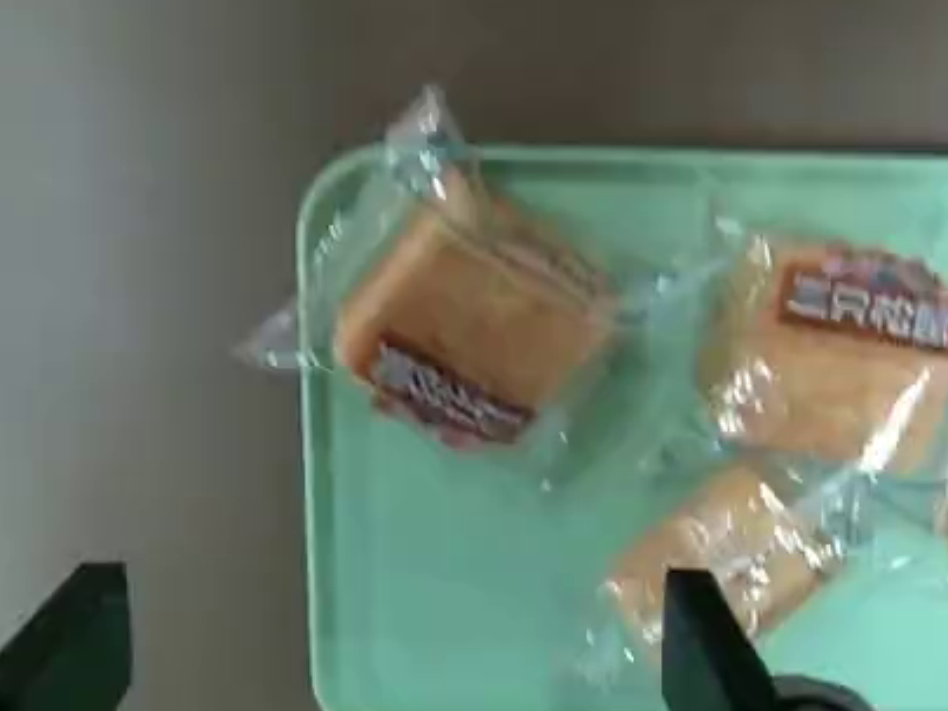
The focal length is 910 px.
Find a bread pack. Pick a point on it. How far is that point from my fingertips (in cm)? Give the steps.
Where the fingertips would meet: at (401, 580), depth ≈ 15.6 cm
Bread pack: at (838, 348), depth ≈ 31.4 cm
Ahead = object depth - fingertip depth = 31.4 - 15.6 = 15.8 cm
Right of the fingertips ≈ 14.3 cm
Down from the fingertips ≈ -2.9 cm
Straight-line distance = √(ahead² + right² + down²) = √(15.8² + 14.3² + (-2.9)²) = 21.5 cm
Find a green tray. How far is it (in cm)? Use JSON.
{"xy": [454, 576], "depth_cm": 38.0}
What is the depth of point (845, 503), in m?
0.36
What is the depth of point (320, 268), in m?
0.34
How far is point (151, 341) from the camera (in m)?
0.35
